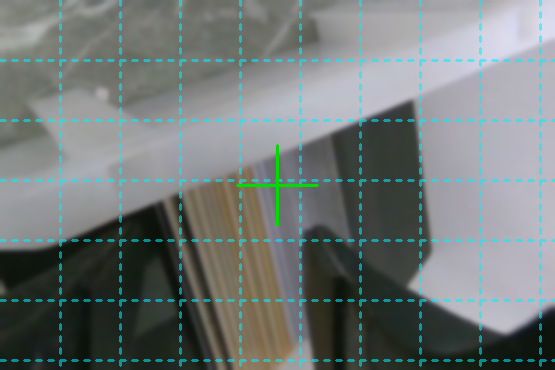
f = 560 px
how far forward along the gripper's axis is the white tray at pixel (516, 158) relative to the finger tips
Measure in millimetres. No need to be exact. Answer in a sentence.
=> Along the gripper's pointing direction, the white tray at pixel (516, 158) lies ahead of the fingertips by 30 mm.
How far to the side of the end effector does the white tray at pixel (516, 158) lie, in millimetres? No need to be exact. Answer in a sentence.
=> Seen from the wrist camera, the white tray at pixel (516, 158) is offset from the fingertips by 88 mm right.
